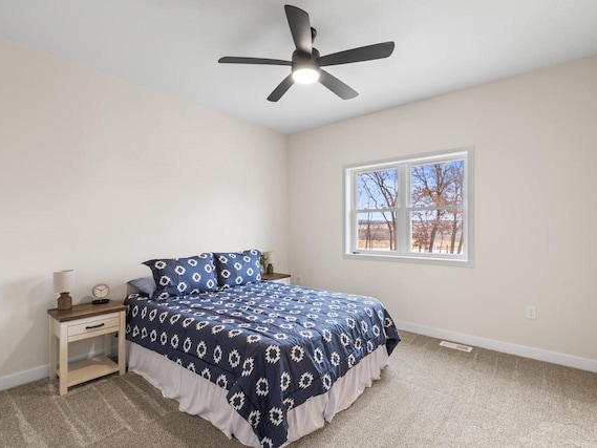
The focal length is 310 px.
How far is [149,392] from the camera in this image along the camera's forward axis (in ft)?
7.91

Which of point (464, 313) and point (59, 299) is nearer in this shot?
point (59, 299)

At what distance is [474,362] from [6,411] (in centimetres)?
373

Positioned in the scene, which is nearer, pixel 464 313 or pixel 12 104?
pixel 12 104

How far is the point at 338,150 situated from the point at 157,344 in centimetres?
325

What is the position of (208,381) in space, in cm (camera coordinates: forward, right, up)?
(211, -61, -106)

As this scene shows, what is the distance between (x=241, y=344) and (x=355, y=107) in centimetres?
310

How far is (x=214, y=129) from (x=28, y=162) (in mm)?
1960

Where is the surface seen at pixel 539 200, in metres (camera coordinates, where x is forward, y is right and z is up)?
(2.98, 2.27, 0.22)

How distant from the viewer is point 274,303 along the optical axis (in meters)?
2.74

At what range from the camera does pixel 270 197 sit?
4.77 metres

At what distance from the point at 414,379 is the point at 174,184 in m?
3.12

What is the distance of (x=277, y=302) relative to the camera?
278 cm

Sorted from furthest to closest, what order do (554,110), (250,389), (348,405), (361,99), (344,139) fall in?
(344,139)
(361,99)
(554,110)
(348,405)
(250,389)

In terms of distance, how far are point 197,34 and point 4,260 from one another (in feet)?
7.60

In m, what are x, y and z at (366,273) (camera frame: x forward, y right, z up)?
(4.15, 0.90, -0.65)

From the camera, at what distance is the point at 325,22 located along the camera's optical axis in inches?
89.6

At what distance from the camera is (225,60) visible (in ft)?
7.34

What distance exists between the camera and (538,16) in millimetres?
2212

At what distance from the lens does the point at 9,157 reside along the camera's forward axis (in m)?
2.49

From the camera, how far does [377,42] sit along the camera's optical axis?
2.53 m

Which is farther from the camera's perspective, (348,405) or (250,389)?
(348,405)

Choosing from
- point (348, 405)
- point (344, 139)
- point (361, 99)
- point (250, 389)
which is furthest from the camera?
point (344, 139)
